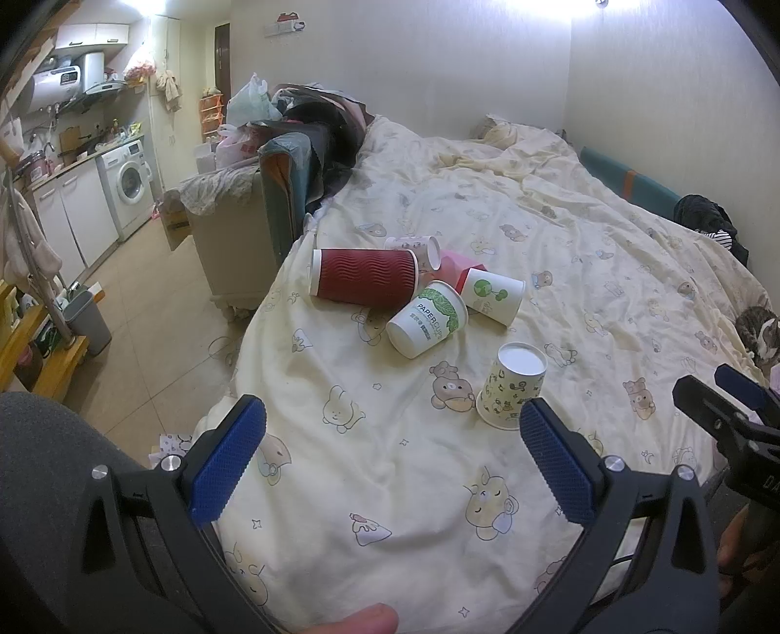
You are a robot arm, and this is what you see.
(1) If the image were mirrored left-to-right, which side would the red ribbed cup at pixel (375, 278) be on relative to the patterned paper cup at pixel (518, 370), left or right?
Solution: Right
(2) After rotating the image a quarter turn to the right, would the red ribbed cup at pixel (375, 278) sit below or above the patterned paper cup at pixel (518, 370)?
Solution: Above
